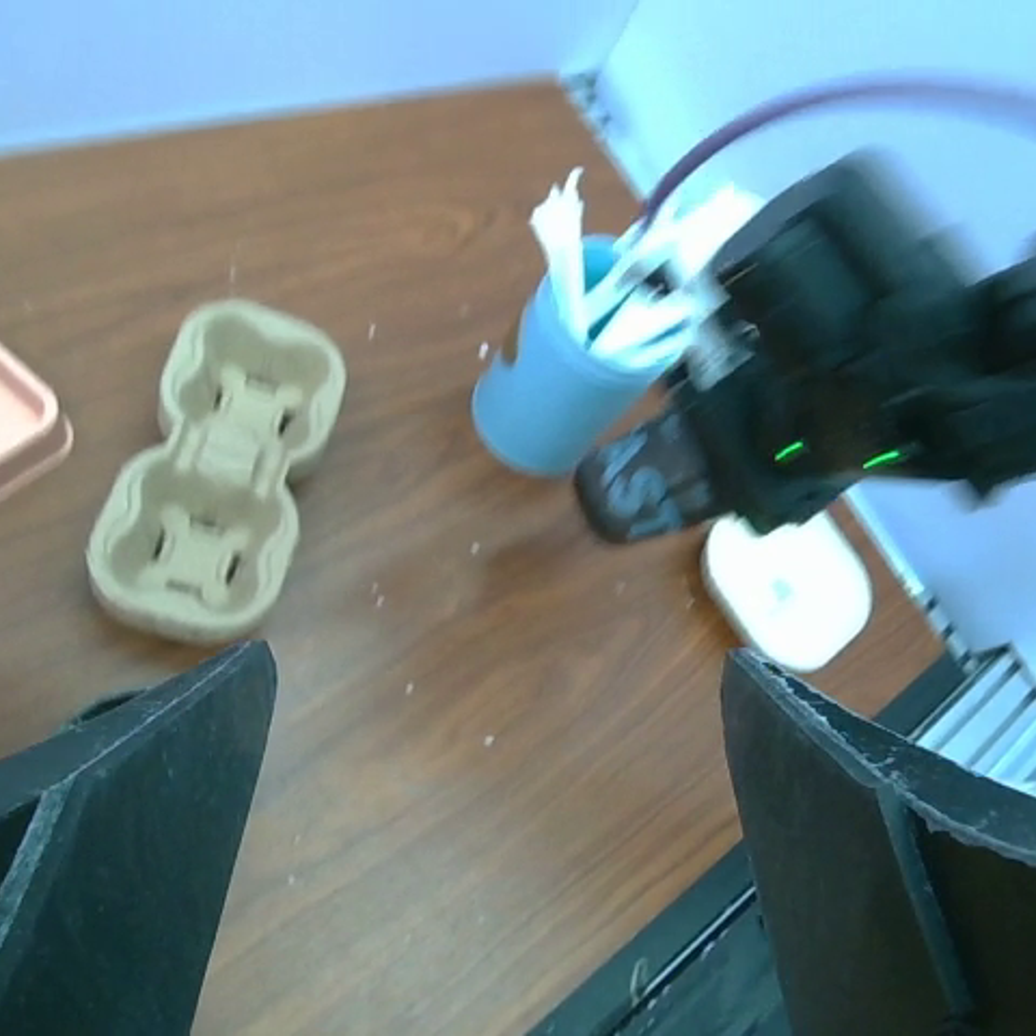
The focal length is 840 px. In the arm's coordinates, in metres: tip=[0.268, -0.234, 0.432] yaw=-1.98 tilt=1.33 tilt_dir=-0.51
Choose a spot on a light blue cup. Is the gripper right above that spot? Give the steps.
Light blue cup: pixel (560, 378)
Going straight down, the gripper lands at: (261, 862)
Gap right in the picture ≈ 0.143 m
Gap up in the picture ≈ 0.303 m
Picture right, in the arm's axes = (cos(yaw), sin(yaw)) = (cos(-1.98), sin(-1.98)) = (-0.398, -0.917)
Picture up, in the arm's axes = (-sin(yaw), cos(yaw)) = (0.917, -0.398)
Move = gap right × picture right + gap up × picture up = 0.143 × (-0.398, -0.917) + 0.303 × (0.917, -0.398) = (0.221, -0.252) m
Goal = tip + move = (0.268, -0.234) + (0.221, -0.252) = (0.489, -0.486) m
Distance to move = √(0.221² + (-0.252)²) = 0.335 m
Lined up (within 0.02 m)? 0.335 ≥ 0.02, so no
